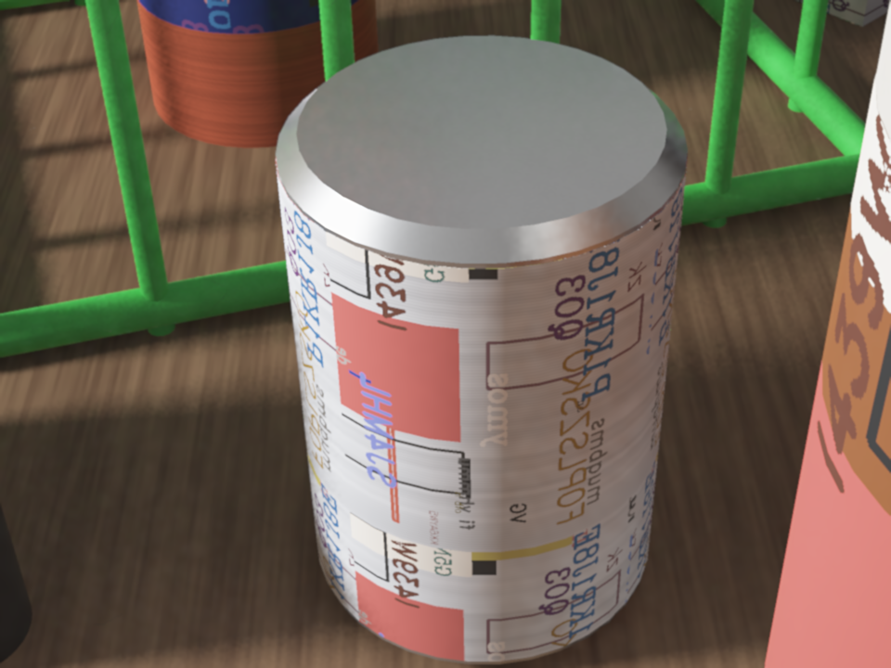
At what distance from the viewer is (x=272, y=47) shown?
0.44 metres

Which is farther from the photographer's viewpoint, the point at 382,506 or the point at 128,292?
the point at 128,292

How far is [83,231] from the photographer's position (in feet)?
1.41

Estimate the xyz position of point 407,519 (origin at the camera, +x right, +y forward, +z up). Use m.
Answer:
(-0.007, 0.277, -0.035)

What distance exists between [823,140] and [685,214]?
73mm

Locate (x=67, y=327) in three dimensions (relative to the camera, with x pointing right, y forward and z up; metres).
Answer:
(-0.098, 0.380, 0.002)

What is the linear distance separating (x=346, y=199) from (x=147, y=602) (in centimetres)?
12.1

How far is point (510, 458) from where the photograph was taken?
264mm

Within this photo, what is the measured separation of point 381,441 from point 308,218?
4.5 centimetres

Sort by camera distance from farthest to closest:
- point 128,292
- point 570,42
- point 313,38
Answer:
point 570,42, point 313,38, point 128,292

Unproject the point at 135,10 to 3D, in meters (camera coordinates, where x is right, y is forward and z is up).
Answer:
(-0.115, 0.540, 0.119)

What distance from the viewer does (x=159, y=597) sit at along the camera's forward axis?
1.054ft

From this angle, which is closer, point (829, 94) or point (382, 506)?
point (382, 506)

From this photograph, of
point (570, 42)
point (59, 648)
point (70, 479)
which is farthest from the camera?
point (570, 42)

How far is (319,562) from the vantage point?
32.8cm

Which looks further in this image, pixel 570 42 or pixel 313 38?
pixel 570 42

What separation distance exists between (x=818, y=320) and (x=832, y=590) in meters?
0.20

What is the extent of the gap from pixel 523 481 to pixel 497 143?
6.2 centimetres

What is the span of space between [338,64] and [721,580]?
152mm

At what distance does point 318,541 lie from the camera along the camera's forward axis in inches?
12.42

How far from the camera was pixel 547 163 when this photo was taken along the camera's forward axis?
9.89 inches

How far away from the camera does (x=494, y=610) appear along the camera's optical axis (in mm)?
290

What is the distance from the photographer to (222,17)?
436 millimetres
